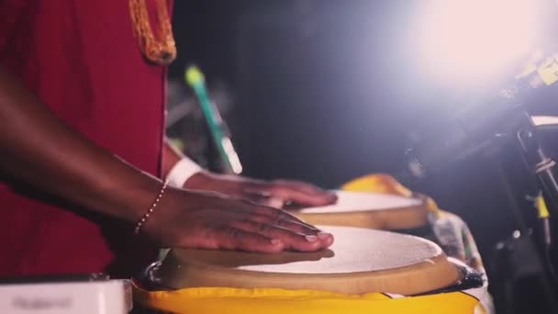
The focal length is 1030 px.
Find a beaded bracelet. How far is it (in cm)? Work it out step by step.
Position in the image: (150, 208)
Edge pixels: (135, 233), (168, 181)
Span in pixels = sqrt((168 - 135)^2 + (233 - 181)^2) = 62 px
Physical span ≈ 6.0 cm
Depth = focal length * physical span / span in pixels = 1030 * 6.0 / 62 = 99.7 cm
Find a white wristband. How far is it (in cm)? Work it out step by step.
Position in the image: (183, 172)
Edge pixels: (169, 183), (195, 162)
Span in pixels = sqrt((195 - 169)^2 + (183 - 162)^2) = 33 px
Physical span ≈ 4.5 cm
Depth = focal length * physical span / span in pixels = 1030 * 4.5 / 33 = 140.5 cm
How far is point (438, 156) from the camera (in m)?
1.085
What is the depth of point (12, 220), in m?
1.119
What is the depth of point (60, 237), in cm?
111.8
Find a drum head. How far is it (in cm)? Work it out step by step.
Position in the image: (322, 268)
Edge pixels: (157, 274), (449, 263)
Span in pixels = sqrt((449 - 157)^2 + (274 - 263)^2) = 292 px
Physical span ≈ 27.0 cm
Depth = focal length * physical span / span in pixels = 1030 * 27.0 / 292 = 95.2 cm
